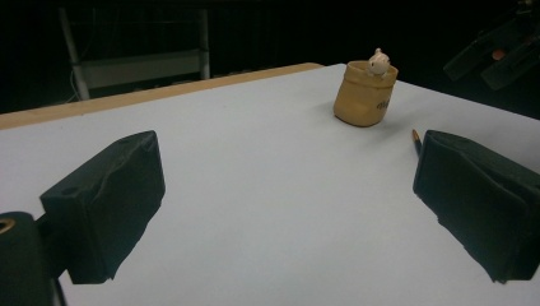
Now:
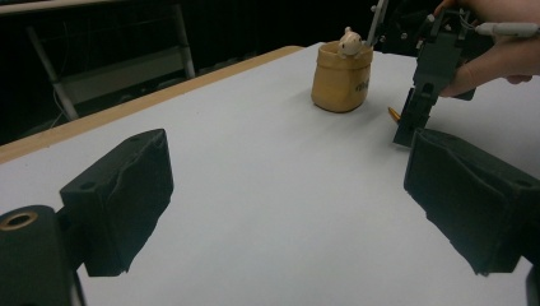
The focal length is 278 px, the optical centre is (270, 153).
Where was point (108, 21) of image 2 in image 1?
[136, 15]
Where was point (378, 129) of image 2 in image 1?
[394, 146]
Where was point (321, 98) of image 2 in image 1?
[343, 111]
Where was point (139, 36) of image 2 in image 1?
[162, 34]
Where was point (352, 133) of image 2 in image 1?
[369, 146]
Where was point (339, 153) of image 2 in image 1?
[356, 161]
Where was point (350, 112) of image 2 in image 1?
[368, 128]
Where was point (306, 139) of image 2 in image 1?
[325, 145]
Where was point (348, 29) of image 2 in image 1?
[378, 50]
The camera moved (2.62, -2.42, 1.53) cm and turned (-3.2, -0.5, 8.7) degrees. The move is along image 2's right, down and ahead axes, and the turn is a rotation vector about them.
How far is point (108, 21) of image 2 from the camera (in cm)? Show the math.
Match in image 1: (136, 15)
Lens distortion: small
Without the rotation = (136, 15) rotated by (3.2, 0.5, -8.7) degrees = (114, 18)
Parallax in x = 114 - 108 = 6 px, too small to triangulate
Depth ≈ 168.8 cm
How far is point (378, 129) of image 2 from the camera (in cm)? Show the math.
Match in image 1: (394, 146)
Lens distortion: small
Without the rotation = (394, 146) rotated by (3.2, 0.5, -8.7) degrees = (394, 111)
Parallax in y = 111 - 129 = -18 px
Pixels from centre = 111 - 153 = -42 px
Depth = (focal length * move down - pixels from centre * move ahead) / parallax = (278 * (-2.42) - (-42) * 1.53) / (-18) = (-672.76 - (-64.26)) / (-18) = -608.5 / (-18) = 33.8 cm
